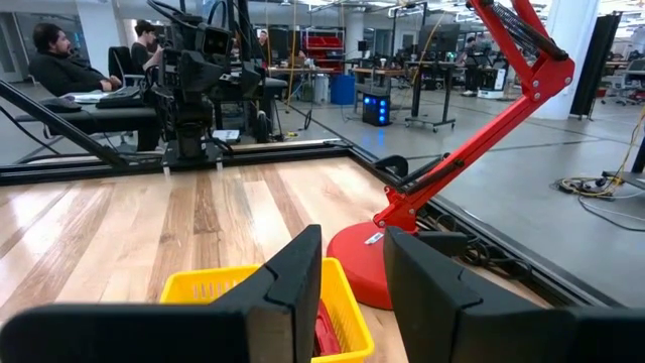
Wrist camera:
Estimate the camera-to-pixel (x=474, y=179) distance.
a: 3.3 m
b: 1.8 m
a
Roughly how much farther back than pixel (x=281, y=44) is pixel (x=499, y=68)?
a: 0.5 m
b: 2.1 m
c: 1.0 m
c
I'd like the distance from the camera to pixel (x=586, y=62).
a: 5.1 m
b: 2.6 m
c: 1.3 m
a
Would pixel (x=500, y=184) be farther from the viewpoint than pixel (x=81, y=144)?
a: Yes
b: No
a
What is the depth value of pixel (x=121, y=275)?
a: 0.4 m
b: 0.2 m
a
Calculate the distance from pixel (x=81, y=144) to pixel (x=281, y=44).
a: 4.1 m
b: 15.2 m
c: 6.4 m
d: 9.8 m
a
